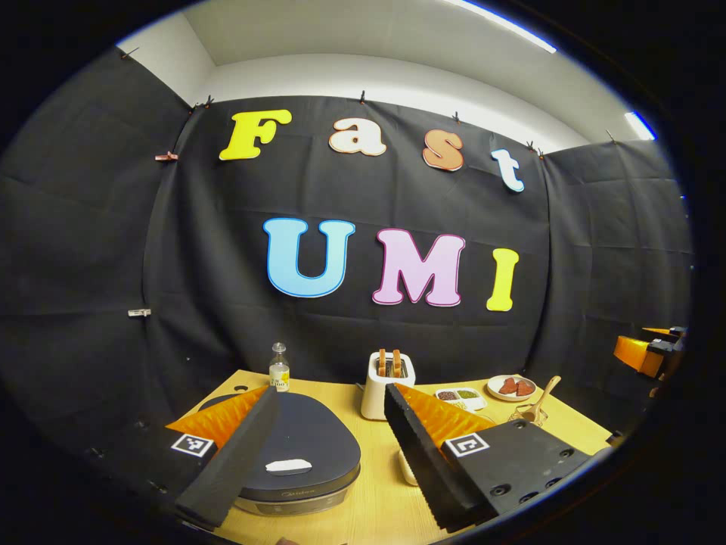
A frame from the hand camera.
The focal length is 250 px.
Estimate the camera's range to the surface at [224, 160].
31.3 inches.
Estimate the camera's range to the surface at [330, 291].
32.6 inches.
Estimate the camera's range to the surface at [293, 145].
32.9 inches.
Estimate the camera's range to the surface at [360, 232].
33.6 inches.
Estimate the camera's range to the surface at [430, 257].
34.1 inches.
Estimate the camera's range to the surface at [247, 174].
31.8 inches.
